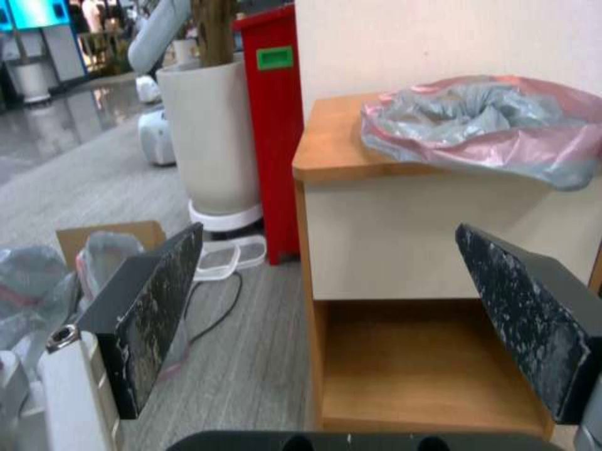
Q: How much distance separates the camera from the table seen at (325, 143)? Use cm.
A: Maybe 42.7 cm.
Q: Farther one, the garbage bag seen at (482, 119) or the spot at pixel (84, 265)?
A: The spot at pixel (84, 265), by depth.
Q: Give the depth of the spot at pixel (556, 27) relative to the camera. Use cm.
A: Looks like 59.1 cm.
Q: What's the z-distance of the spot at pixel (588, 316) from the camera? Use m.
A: Roughly 0.074 m from the viewpoint.
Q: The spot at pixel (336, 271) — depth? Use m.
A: The camera is 0.425 m from the spot at pixel (336, 271).
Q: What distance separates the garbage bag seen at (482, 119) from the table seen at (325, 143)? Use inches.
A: Straight line: 7.5 in.
